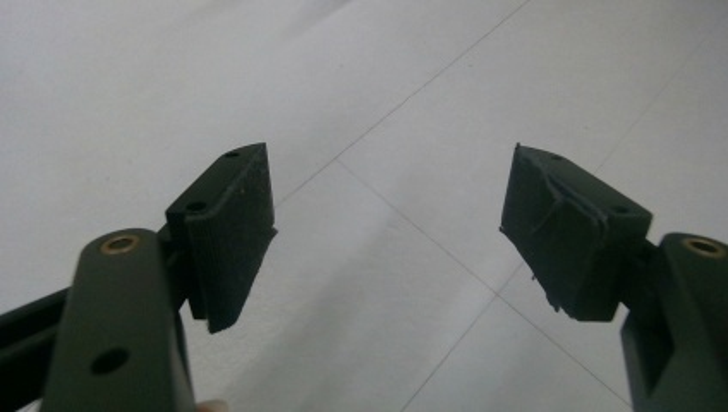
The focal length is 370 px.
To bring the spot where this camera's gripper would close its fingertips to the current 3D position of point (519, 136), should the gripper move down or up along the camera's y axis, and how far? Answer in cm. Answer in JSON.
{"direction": "up", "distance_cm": 2.9}

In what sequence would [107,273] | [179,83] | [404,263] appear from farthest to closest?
[179,83]
[404,263]
[107,273]

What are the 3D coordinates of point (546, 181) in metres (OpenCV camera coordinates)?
(0.044, -0.006, 0.089)

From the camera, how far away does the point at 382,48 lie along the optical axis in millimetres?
210

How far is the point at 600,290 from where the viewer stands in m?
0.081

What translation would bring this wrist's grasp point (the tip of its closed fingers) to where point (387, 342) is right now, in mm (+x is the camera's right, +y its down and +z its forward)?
(4, 55, 31)

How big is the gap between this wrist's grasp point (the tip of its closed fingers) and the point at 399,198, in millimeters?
60

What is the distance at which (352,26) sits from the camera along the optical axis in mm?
219

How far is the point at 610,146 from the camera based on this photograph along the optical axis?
0.579 feet

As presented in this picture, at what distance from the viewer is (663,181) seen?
0.168m

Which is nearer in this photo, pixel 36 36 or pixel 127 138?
pixel 127 138

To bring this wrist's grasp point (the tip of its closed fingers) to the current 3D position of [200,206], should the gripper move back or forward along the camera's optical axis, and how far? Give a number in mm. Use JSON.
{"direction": "back", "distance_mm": 29}

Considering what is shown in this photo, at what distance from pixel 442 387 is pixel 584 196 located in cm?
8.6

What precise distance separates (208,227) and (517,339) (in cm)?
11.8

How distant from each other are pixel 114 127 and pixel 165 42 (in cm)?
6.4

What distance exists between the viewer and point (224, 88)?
198mm

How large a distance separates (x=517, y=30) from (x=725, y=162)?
0.121m

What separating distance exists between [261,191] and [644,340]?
0.305ft

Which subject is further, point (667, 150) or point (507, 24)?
point (507, 24)

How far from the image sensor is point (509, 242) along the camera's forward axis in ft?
0.510

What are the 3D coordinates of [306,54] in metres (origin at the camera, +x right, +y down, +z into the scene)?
(-0.032, -0.086, 0.209)

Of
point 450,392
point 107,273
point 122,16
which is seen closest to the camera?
point 107,273

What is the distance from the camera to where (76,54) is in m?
0.213

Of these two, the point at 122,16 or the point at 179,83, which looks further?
the point at 122,16

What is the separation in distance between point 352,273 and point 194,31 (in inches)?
6.94

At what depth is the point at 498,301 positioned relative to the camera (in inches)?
5.71

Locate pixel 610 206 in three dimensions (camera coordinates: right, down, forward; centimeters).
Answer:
(5.1, 0.0, 7.6)
